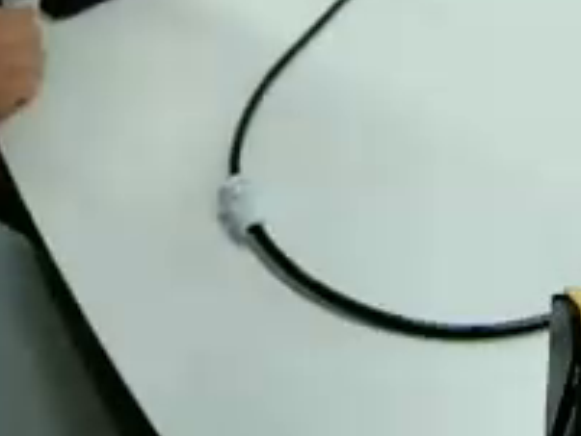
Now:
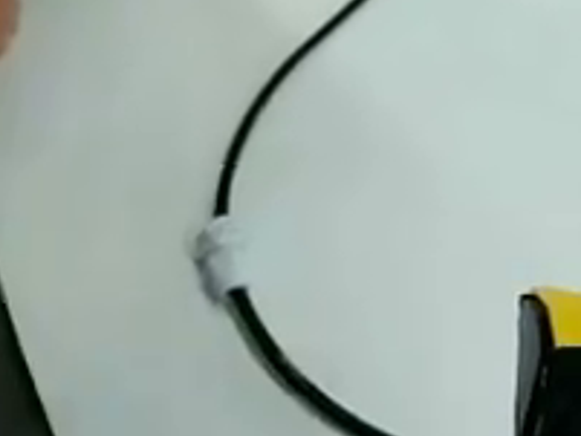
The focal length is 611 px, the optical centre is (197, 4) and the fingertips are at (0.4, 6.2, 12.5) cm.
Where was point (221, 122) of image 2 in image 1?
[228, 115]
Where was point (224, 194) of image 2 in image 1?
[236, 159]
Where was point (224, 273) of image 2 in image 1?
[243, 215]
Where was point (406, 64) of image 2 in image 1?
[377, 52]
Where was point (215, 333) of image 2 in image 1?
[240, 264]
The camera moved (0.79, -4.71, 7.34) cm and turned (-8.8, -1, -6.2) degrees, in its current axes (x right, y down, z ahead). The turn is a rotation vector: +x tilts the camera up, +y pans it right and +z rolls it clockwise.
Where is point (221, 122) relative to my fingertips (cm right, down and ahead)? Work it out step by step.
In image 1: (228, 115)
Lens distortion: small
Corrected for the turn = (228, 115) rotated by (8.8, 1, 6.2) degrees = (231, 23)
Parallax in y = 23 - 122 = -99 px
Pixels from centre = 23 - 4 = 19 px
Depth = (focal length * move down - pixels from centre * move ahead) / parallax = (611 * (-4.71) - 19 * 7.34) / (-99) = (-2877.81 - 139.46) / (-99) = -3017.27 / (-99) = 30.5 cm
Right of the camera = (x - centre x) * depth / focal length = (221 - 197) * 30.5 / 611 = 1.2 cm
Down from the camera = (y - centre y) * depth / focal length = (122 - 4) * 30.5 / 611 = 5.9 cm
Offset = (right, down, depth) - fingertips = (1.2, 5.9, 30.5) - (0.4, 6.2, 12.5) = (0.8, -0.3, 18.0) cm
Would closing now pinch that exact spot? no
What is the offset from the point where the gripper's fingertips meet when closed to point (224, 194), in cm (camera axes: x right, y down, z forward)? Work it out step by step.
In image 1: (236, 159)
Lens distortion: small
Corrected for the turn = (236, 159) rotated by (8.8, 1, 6.2) degrees = (234, 66)
Parallax in y = 66 - 194 = -128 px
Pixels from centre = 66 - 4 = 62 px
Depth = (focal length * move down - pixels from centre * move ahead) / parallax = (611 * (-4.71) - 62 * 7.34) / (-128) = (-2877.81 - 455.08) / (-128) = -3332.89 / (-128) = 26.0 cm
Right of the camera ~ 1.2 cm
Down from the camera ~ 8.4 cm
Offset = (right, down, depth) - fingertips = (1.2, 8.4, 26.0) - (0.4, 6.2, 12.5) = (0.8, 2.2, 13.5) cm
Would closing now pinch that exact spot? no
